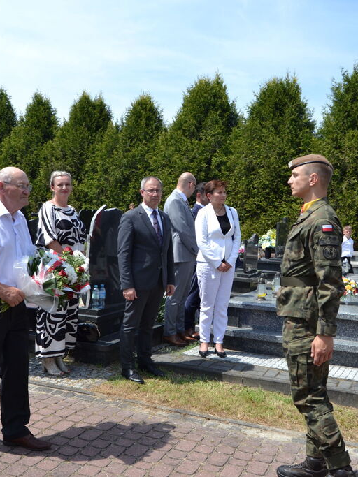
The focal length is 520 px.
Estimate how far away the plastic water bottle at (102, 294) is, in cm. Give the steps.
Opposite edges: (102, 283), (101, 308)
True size ≈ 32.3 cm
Size in pixels = √((102 − 101)² + (308 − 283)²) = 25 px
Depth = focal length × true size ÷ size in pixels = 520 × 32.3 ÷ 25 = 671.8 cm
